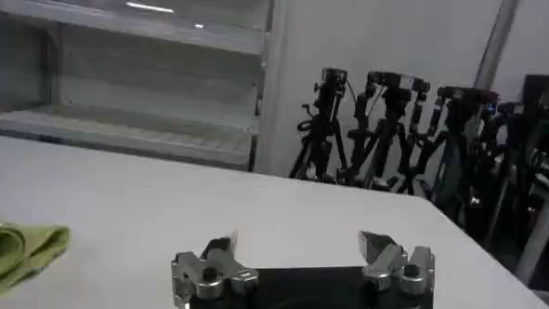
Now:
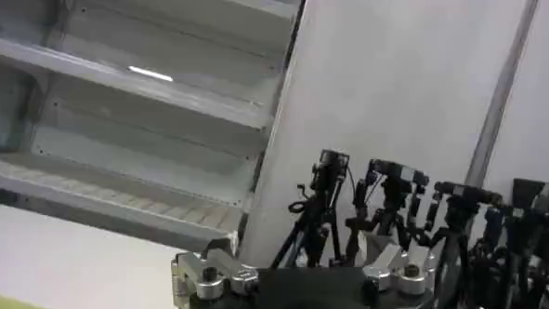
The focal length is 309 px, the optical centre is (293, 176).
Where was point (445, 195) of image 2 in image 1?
[447, 100]
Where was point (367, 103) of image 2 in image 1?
[368, 13]
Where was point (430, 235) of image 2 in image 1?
[433, 139]
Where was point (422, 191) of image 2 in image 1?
[423, 98]
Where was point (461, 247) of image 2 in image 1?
[460, 148]
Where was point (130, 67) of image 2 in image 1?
[129, 4]
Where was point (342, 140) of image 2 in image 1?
[344, 56]
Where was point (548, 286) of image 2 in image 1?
[538, 173]
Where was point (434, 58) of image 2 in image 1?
out of view
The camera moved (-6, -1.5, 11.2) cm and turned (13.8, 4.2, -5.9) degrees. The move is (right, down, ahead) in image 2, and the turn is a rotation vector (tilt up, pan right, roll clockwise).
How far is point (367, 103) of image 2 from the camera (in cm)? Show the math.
Match in image 1: (368, 13)
Lens distortion: small
Corrected for the turn = (368, 13) rotated by (-13.8, -4.2, 5.9) degrees = (350, 107)
Parallax in x = 350 − 367 = -17 px
Pixels from centre = 350 − 293 = 57 px
Depth = (focal length × move right − pixels from centre × move ahead) / parallax = (309 × (-6) − 57 × 11.2) / (-17) = (-1854 − 638.4) / (-17) = -2492.4 / (-17) = 146.6 cm
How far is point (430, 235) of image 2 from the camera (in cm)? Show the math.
Match in image 1: (433, 139)
Lens distortion: small
Corrected for the turn = (433, 139) rotated by (-13.8, -4.2, 5.9) degrees = (406, 227)
Parallax in x = 406 − 430 = -24 px
Pixels from centre = 406 − 293 = 113 px
Depth = (focal length × move right − pixels from centre × move ahead) / parallax = (309 × (-6) − 113 × 11.2) / (-24) = (-1854 − 1265.6) / (-24) = -3119.6 / (-24) = 130.0 cm
